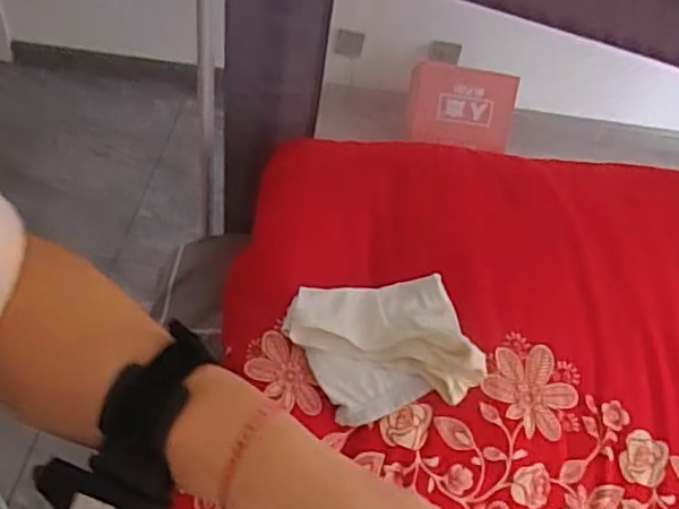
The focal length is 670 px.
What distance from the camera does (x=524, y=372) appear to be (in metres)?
0.55

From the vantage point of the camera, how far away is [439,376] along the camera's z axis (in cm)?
52.2

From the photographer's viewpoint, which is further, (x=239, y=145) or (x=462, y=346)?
(x=239, y=145)

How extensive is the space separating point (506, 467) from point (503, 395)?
55 millimetres

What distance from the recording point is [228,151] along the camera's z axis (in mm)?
904

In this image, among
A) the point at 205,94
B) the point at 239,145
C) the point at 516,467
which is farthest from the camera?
the point at 239,145

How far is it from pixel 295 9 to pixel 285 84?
9.9 centimetres

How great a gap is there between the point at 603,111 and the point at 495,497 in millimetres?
1887

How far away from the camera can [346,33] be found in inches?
80.00

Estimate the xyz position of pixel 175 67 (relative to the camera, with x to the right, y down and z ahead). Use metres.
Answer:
(-0.496, -0.568, 2.033)

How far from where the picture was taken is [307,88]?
2.665 feet

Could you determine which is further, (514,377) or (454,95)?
(454,95)

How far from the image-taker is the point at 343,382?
528 millimetres

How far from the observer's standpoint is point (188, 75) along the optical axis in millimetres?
2011

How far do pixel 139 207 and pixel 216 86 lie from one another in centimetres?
116.3

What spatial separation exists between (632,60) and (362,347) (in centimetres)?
170.1

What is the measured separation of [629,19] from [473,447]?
457 mm

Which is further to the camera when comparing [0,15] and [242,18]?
[0,15]

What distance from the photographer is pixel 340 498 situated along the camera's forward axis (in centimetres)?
28.4

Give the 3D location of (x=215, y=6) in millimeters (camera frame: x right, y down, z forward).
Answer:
(-131, -262, 706)

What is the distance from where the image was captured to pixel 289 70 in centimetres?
79.2

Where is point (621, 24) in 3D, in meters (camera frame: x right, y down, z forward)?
(0.286, -0.234, 0.679)

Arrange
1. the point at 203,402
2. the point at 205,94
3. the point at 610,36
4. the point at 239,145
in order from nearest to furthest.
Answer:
the point at 203,402 → the point at 610,36 → the point at 205,94 → the point at 239,145
